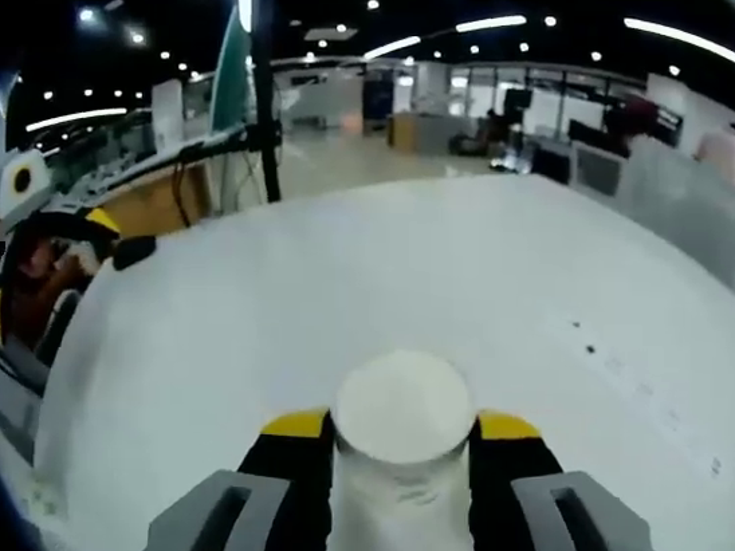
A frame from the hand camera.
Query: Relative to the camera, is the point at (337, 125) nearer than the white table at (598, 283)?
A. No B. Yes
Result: A
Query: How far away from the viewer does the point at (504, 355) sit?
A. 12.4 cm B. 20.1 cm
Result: B
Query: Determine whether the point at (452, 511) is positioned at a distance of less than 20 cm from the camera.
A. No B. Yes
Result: B
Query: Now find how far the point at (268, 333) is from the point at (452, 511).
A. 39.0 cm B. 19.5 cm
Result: B
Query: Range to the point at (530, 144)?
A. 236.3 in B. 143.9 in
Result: B
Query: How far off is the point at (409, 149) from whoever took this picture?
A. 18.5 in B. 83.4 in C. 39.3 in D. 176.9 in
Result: D
